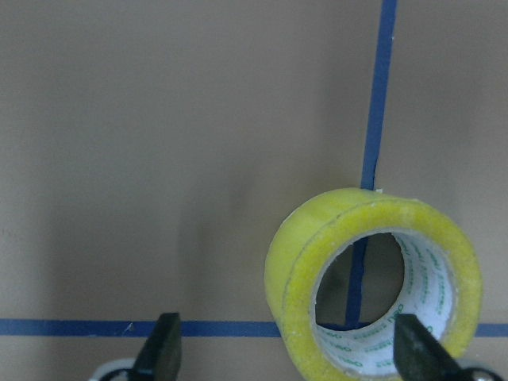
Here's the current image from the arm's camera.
[request] In order to align with the tape, should the arm translate left or right?
[reply] Right
[request] Depth of the tape from the viewer?
[reply] Approximately 0.208 metres
